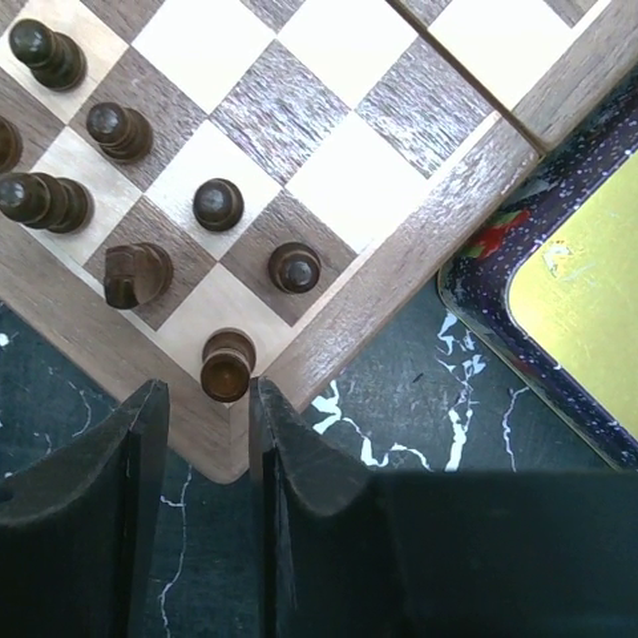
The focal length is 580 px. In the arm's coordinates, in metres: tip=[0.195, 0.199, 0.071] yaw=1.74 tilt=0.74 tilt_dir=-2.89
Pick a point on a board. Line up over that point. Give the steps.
Board: at (310, 100)
Where the gripper would land: (205, 390)
Error right in the picture ≈ 0.028 m
Error up in the picture ≈ 0.079 m
Picture right, in the arm's axes = (cos(yaw), sin(yaw)) = (cos(1.74), sin(1.74)) = (-0.168, 0.986)
Picture up, in the arm's axes = (-sin(yaw), cos(yaw)) = (-0.986, -0.168)
Move = error right × picture right + error up × picture up = 0.028 × (-0.168, 0.986) + 0.079 × (-0.986, -0.168) = (-0.083, 0.014) m
Target = tip + move = (0.195, 0.199) + (-0.083, 0.014) = (0.112, 0.213) m
Length of the move = √((-0.083)² + 0.014²) = 0.084 m
Lined up to begin with (within 0.02 m)? 0.084 ≥ 0.02, so no
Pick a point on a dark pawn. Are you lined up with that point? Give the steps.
Dark pawn: at (44, 49)
Where the gripper would land: (205, 390)
Error right in the picture ≈ -0.041 m
Error up in the picture ≈ 0.087 m
Picture right, in the arm's axes = (cos(yaw), sin(yaw)) = (cos(1.74), sin(1.74)) = (-0.168, 0.986)
Picture up, in the arm's axes = (-sin(yaw), cos(yaw)) = (-0.986, -0.168)
Move = error right × picture right + error up × picture up = -0.041 × (-0.168, 0.986) + 0.087 × (-0.986, -0.168) = (-0.079, -0.055) m
Target = tip + move = (0.195, 0.199) + (-0.079, -0.055) = (0.116, 0.144) m
Length of the move = √((-0.079)² + (-0.055)²) = 0.096 m
Lined up (within 0.02 m)? 0.096 ≥ 0.02, so no
